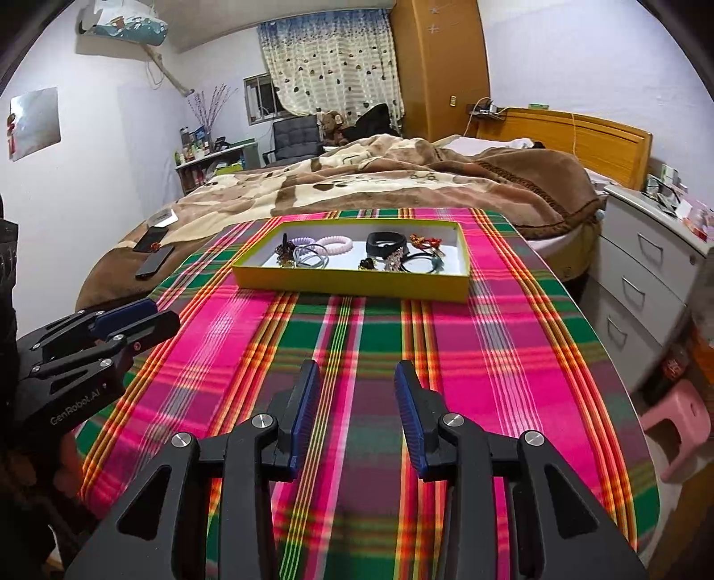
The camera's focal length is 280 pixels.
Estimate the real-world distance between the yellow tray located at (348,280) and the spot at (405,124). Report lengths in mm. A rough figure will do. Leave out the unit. 2579
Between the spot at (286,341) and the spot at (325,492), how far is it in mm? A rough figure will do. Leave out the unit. 147
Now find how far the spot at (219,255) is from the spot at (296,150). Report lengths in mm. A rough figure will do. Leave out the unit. 2278
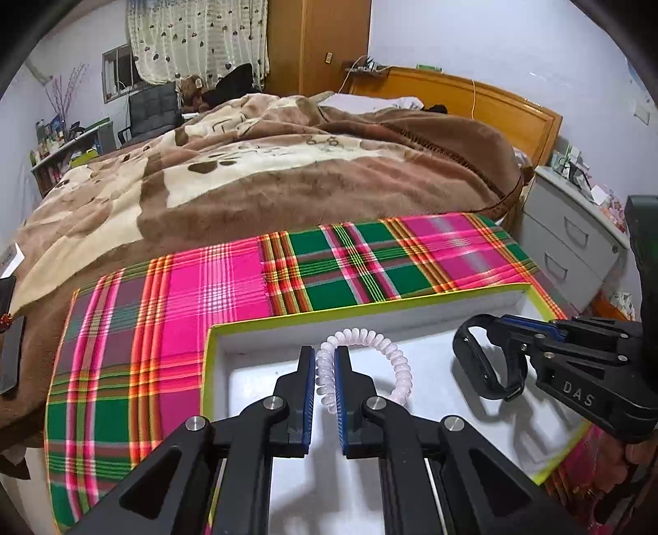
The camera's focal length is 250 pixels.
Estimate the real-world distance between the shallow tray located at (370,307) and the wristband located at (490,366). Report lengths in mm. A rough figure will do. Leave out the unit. 88
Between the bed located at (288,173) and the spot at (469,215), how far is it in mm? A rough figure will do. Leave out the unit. 373
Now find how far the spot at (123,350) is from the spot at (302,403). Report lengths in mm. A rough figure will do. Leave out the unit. 178
